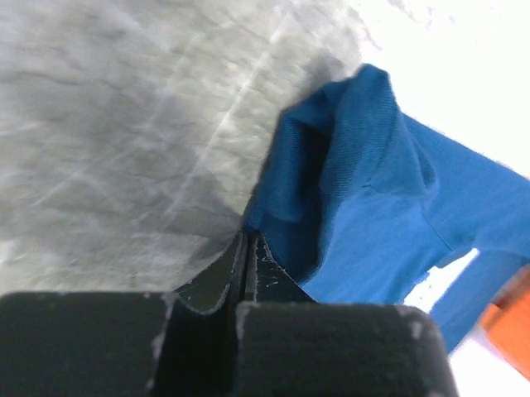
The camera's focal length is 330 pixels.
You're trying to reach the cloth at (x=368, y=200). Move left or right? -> Right, judging by the image.
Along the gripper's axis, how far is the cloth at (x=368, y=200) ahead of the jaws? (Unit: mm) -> About 35 millimeters along the axis.
